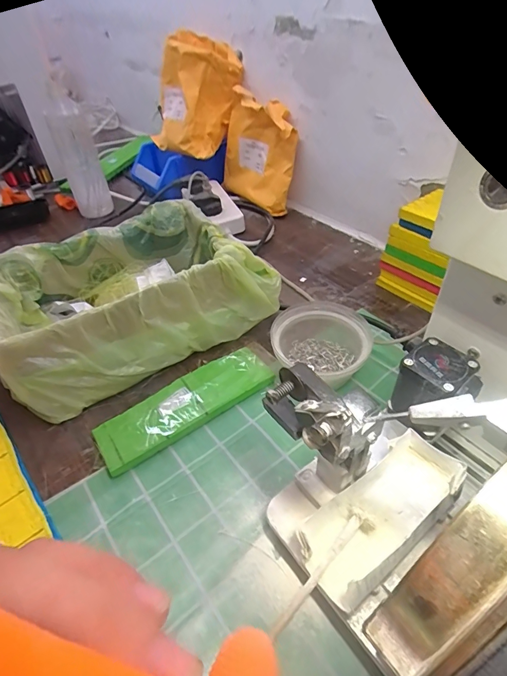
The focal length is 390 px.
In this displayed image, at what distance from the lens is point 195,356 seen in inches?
16.96

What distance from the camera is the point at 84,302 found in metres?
0.43

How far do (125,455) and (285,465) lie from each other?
0.14 m

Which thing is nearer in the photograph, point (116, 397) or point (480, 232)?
point (480, 232)

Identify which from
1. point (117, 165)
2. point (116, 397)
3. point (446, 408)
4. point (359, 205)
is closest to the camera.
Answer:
point (446, 408)

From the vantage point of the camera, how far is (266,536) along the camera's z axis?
0.974 feet

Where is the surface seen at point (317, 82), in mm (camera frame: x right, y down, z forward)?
(88, -356, 538)

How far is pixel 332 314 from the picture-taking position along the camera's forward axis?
0.41 metres

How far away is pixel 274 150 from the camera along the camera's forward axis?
0.61 meters

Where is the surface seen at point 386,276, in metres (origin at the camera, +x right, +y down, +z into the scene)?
(0.174, -0.080, 0.504)

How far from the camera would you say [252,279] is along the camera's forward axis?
0.41 m

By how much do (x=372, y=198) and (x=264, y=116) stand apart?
21.2 centimetres

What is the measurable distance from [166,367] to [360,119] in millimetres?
421

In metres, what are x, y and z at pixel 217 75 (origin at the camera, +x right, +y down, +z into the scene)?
(-0.058, -0.420, 0.619)

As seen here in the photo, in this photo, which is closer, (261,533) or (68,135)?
(261,533)

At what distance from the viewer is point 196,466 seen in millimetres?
343

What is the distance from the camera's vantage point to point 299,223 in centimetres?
65.9

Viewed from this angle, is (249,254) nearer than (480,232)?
No

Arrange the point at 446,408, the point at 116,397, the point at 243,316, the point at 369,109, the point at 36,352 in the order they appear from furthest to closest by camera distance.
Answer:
the point at 369,109 > the point at 243,316 > the point at 116,397 > the point at 36,352 > the point at 446,408

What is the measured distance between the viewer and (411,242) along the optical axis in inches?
18.39

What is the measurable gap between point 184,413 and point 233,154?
1.675 feet

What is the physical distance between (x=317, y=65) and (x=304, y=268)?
27.3 cm

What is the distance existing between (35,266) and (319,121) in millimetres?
441
